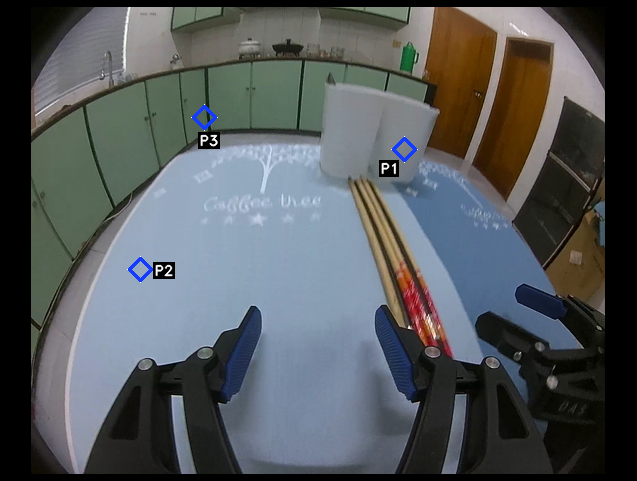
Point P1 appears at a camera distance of 253 millimeters.
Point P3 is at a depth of 1651 millimeters.
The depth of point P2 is 150 millimeters.
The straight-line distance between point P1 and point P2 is 329 millimeters.
